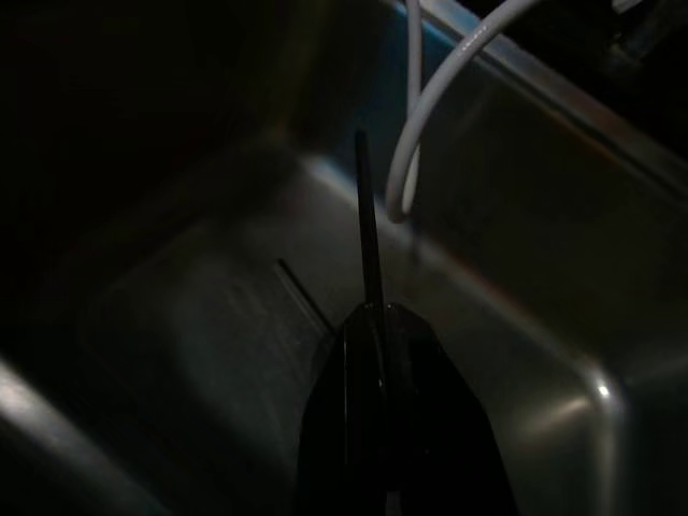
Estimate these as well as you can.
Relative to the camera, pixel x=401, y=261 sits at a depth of 18.3 in.
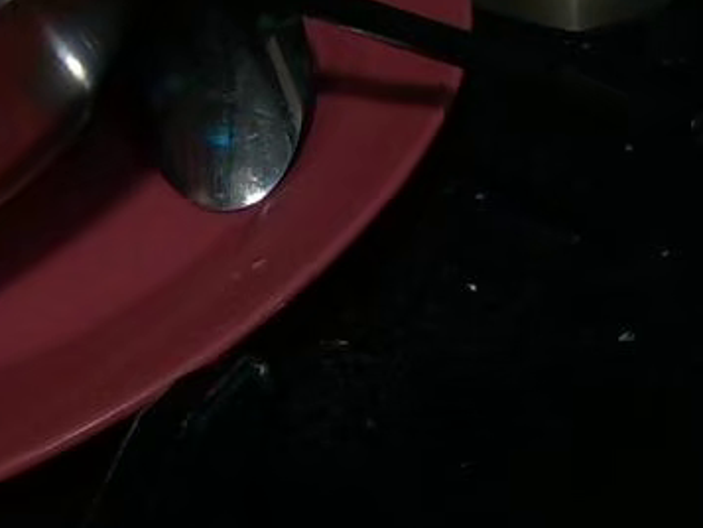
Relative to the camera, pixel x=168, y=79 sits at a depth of 6.9 in.
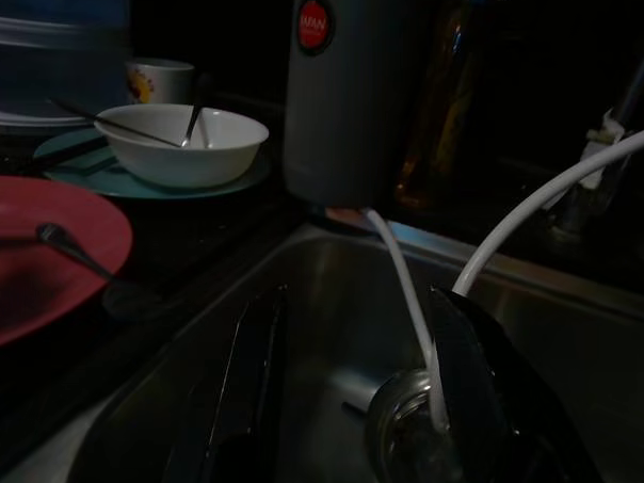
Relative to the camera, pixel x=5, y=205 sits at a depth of 12.6 in.
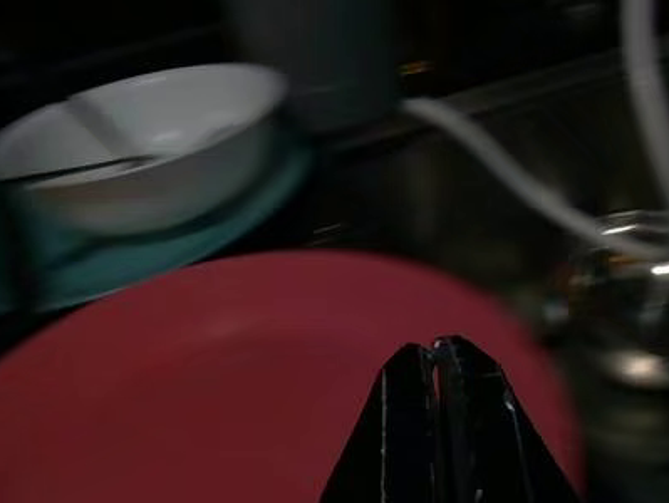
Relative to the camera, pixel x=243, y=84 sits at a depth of 16.2 in.
